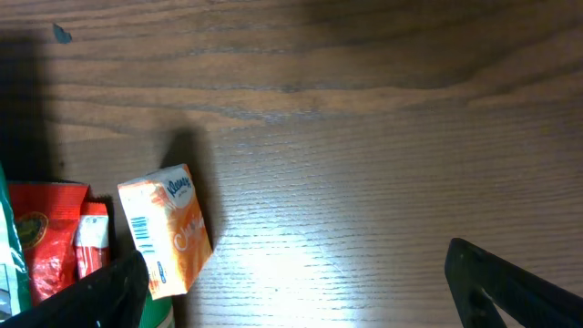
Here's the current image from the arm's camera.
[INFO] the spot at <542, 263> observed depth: 0.21m
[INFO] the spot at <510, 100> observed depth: 0.19m
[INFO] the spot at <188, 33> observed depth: 0.20m
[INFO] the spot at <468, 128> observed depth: 0.20m
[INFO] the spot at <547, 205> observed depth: 0.20m
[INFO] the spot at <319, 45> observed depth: 0.20m
